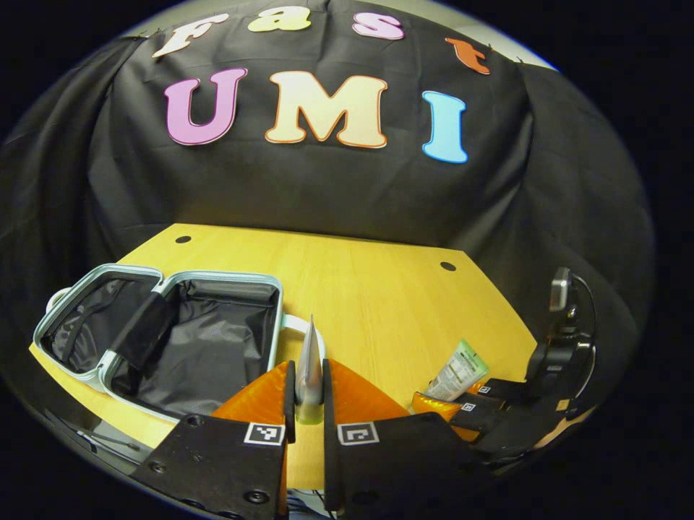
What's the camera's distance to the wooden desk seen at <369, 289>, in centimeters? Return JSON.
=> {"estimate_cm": 53.2}
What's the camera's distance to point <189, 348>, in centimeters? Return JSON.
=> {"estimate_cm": 27.6}
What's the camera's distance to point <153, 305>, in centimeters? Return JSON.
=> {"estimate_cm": 26.9}
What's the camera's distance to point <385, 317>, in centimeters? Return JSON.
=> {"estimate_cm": 45.2}
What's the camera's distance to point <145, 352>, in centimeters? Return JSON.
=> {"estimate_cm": 21.3}
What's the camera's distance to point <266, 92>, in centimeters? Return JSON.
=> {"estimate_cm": 47.9}
